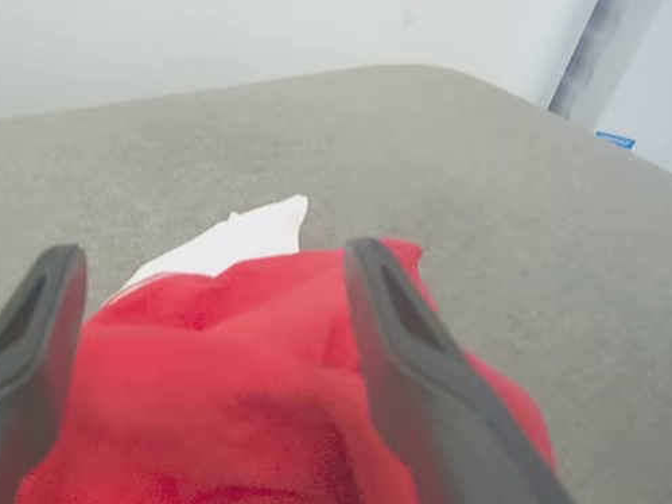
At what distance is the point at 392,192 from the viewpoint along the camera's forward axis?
1.288 feet

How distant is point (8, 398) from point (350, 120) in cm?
41.3

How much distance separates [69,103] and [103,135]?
8.55 inches

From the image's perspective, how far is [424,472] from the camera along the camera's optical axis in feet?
0.260

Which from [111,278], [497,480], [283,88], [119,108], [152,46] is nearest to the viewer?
[497,480]

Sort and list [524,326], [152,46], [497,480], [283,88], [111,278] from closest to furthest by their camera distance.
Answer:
[497,480] < [111,278] < [524,326] < [283,88] < [152,46]

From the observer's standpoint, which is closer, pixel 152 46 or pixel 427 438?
pixel 427 438

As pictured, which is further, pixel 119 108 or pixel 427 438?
pixel 119 108

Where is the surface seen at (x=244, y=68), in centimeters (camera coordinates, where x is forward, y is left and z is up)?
(69.7, 9.9, 19.7)

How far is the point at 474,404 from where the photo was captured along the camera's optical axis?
0.077 m

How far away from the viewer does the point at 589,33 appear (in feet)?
3.832

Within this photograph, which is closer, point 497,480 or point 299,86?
point 497,480

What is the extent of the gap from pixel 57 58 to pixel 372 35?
16.07 inches

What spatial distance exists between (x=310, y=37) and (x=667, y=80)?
705 millimetres

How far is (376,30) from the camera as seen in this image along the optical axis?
818 mm

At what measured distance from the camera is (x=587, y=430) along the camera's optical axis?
0.931 ft

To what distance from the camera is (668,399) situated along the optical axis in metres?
0.314

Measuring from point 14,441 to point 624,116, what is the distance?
123.0cm

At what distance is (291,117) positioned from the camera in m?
0.455

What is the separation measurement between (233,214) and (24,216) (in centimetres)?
9.8

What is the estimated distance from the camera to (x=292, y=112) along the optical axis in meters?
0.465

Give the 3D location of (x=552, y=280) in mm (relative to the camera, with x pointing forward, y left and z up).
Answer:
(360, -109, -14)

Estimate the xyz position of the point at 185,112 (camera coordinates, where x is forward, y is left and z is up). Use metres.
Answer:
(0.436, 0.102, 0.094)
